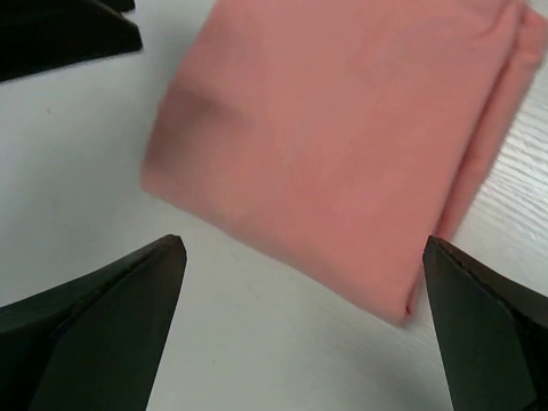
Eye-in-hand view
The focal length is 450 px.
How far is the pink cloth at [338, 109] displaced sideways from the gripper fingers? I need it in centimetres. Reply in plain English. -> That's 1.6 cm right.
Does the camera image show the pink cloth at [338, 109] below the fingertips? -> No.
